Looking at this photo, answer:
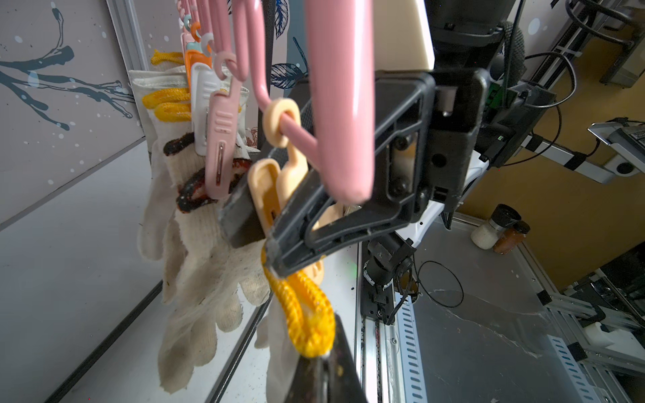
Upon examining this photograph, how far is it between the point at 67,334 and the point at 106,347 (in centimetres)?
6.6

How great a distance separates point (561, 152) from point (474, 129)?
27.39 inches

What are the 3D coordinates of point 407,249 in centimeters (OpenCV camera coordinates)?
(16.4, 9.2, 42.7)

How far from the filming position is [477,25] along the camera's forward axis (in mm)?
137

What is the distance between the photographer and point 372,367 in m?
0.408

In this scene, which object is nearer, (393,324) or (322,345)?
(322,345)

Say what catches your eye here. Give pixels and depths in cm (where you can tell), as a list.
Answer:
- smooth cream plastic peg (265, 181): 8.6 cm
- glossy pink hanger (338, 105)

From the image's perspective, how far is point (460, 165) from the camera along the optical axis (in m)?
0.101

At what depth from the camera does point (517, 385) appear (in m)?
0.437

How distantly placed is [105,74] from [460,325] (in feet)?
3.523

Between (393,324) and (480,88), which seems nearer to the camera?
(480,88)

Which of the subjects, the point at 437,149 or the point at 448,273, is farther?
the point at 448,273

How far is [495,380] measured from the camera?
436 millimetres

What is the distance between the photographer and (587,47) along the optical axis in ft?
1.604

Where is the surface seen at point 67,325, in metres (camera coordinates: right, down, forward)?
(-0.397, 0.188, 0.353)

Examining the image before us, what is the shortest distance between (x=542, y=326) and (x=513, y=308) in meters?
0.065

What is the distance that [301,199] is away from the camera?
0.072 meters

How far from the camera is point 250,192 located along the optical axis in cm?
8.6
